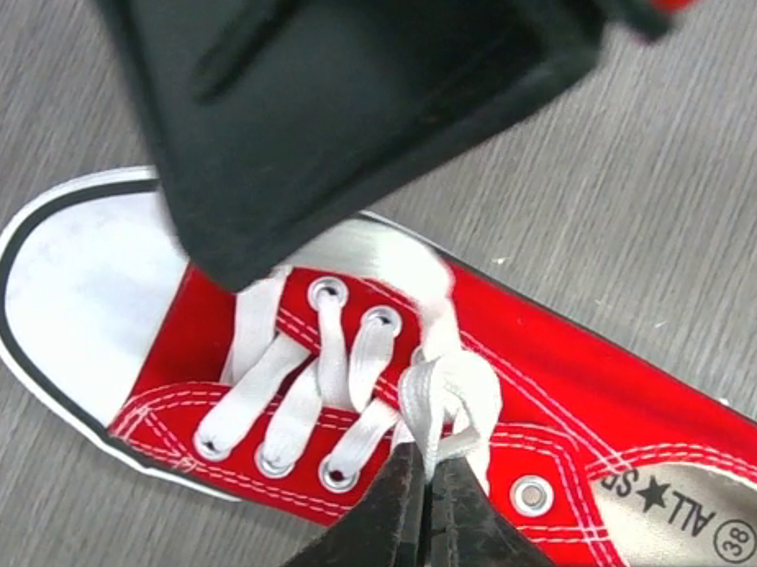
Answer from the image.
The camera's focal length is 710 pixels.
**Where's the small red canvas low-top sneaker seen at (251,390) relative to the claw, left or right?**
left

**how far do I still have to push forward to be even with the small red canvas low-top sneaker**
2.7 cm

